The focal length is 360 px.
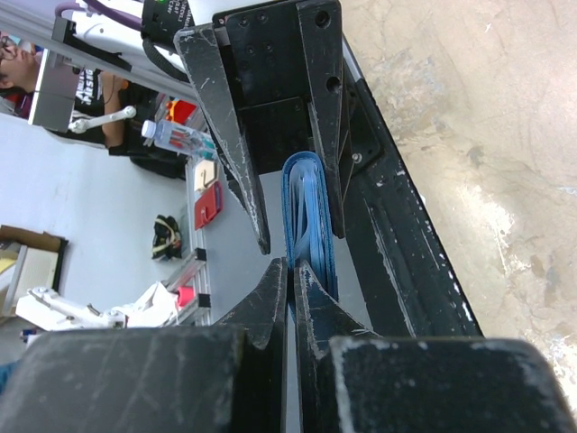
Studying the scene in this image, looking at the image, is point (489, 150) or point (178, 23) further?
point (489, 150)

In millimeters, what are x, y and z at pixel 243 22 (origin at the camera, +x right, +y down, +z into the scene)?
(-27, -105, 185)

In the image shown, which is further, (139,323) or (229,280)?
(139,323)

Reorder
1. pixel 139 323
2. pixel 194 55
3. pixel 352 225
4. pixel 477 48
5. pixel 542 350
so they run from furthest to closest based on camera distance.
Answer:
pixel 139 323 → pixel 352 225 → pixel 477 48 → pixel 542 350 → pixel 194 55

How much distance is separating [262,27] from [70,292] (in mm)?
2468

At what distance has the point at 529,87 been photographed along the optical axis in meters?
0.32

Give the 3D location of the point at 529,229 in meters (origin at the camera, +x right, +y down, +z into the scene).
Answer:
(0.198, 0.006, 0.297)

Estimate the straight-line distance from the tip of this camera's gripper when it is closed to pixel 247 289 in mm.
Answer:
505

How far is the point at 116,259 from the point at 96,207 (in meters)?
0.42

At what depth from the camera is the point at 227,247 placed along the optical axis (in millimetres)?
721

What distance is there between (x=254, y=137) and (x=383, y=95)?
0.29m

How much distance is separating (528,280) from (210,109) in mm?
283

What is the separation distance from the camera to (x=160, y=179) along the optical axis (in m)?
2.94

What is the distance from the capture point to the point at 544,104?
0.30 meters

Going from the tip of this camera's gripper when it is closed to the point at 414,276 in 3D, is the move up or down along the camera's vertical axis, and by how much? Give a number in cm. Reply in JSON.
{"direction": "down", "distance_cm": 4.0}

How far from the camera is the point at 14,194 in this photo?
2.24 metres

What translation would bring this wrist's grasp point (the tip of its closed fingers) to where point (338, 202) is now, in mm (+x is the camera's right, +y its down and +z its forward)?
(24, -28, 35)

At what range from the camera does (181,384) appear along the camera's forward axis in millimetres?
30

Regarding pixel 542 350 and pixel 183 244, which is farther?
pixel 183 244

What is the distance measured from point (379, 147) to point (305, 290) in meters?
0.37

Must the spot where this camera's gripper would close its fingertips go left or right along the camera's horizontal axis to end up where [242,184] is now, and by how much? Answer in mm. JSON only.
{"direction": "left", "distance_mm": 26}

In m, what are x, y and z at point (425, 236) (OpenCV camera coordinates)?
(0.137, 0.016, 0.373)

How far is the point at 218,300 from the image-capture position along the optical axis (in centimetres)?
71.8

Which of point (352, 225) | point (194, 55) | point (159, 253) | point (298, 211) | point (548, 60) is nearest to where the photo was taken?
point (298, 211)

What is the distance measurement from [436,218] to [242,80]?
0.26m

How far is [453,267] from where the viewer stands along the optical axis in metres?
0.35

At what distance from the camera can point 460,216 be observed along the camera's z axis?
0.35m
